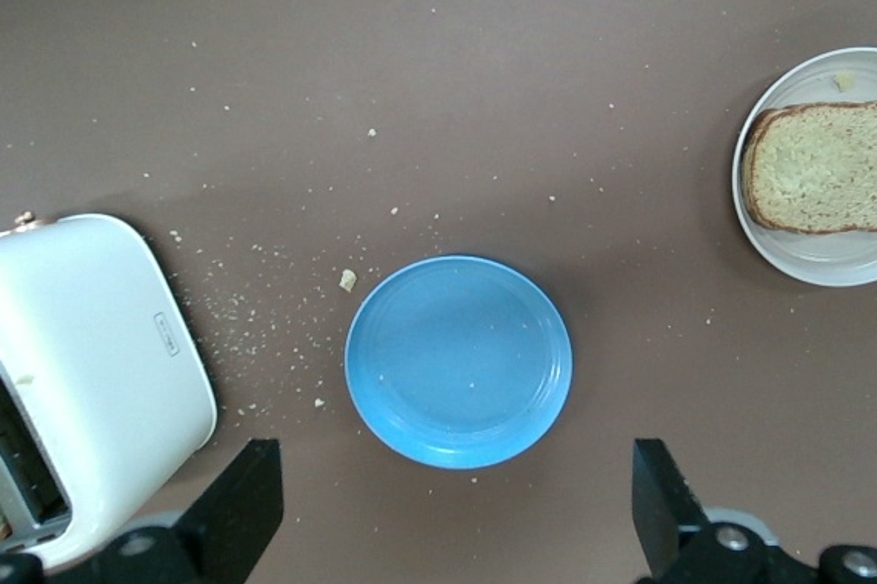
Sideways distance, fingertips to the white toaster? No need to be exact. left by 259 mm
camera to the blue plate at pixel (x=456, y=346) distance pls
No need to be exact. 532 mm
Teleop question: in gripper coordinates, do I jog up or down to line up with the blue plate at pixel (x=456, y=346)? down
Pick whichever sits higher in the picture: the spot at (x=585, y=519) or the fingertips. the fingertips
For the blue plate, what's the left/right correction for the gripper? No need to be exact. left by 27 mm
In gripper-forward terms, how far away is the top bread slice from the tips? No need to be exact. 335 mm
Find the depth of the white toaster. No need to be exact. 408 mm
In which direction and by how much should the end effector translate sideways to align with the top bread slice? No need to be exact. right by 281 mm
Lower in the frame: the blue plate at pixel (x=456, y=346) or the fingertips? the fingertips
